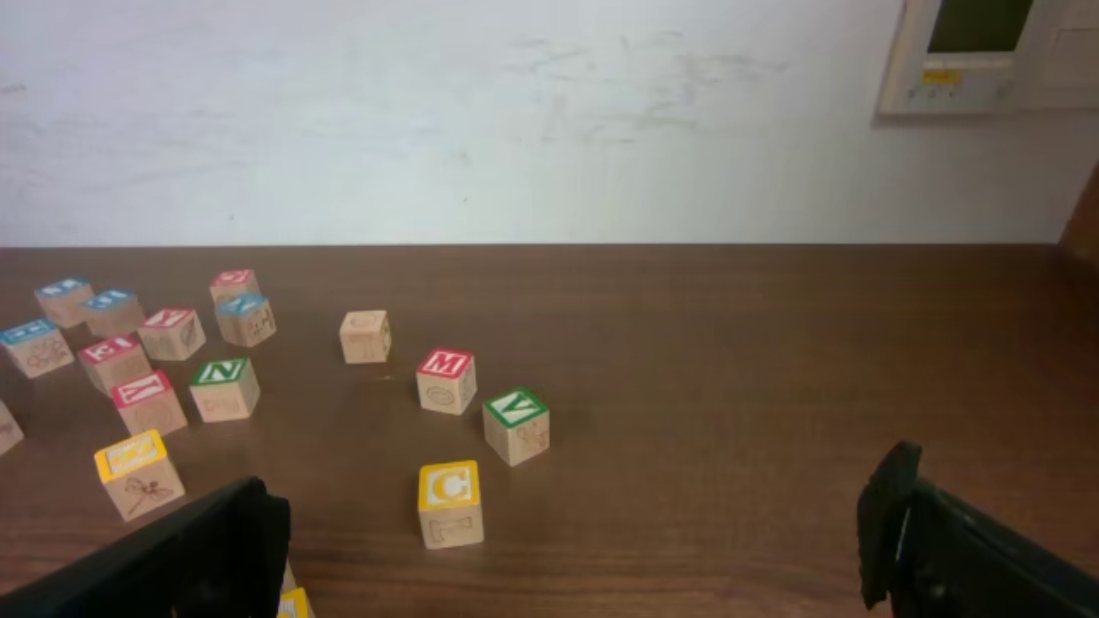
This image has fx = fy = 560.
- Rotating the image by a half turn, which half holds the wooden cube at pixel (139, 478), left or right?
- right
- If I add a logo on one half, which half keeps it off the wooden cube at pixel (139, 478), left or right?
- right
